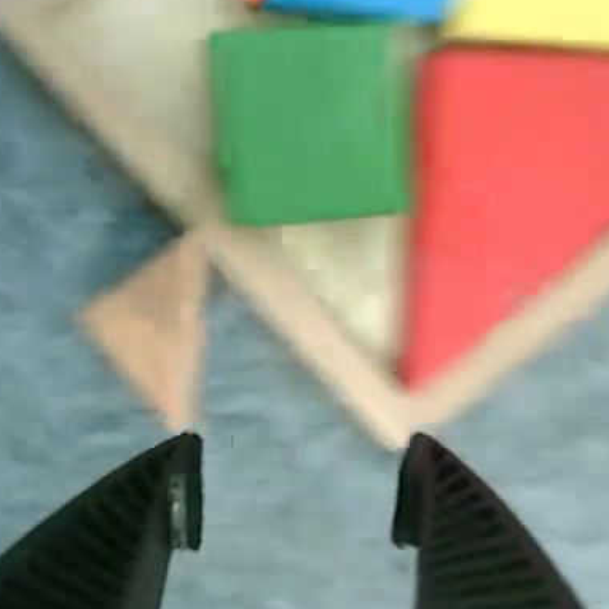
1. distance camera the square wooden tray at <104, 96>
approximately 13.7cm
2. check: width of the green square at <308, 123> < 2cm?
nope
3. Report the point-to-point distance between the red triangle at <534, 176> and the tan triangle at <153, 330>.
approximately 8.2cm
